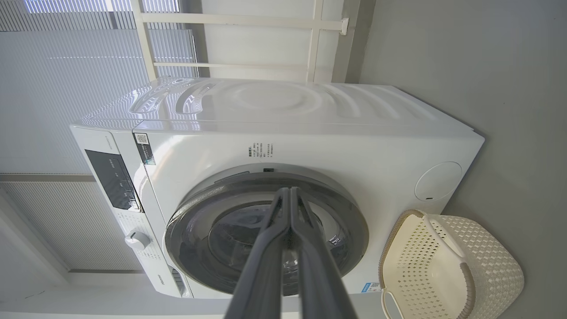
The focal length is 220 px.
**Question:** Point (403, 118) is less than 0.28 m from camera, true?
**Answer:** No.

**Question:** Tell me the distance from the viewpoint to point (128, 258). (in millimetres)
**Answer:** 1705 mm.

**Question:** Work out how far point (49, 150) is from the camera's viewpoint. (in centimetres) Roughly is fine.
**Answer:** 118 cm.

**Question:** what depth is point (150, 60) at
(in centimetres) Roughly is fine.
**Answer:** 87 cm.

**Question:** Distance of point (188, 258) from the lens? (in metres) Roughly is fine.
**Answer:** 0.46 m.

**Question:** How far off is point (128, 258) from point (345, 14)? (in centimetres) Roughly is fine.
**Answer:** 225 cm.

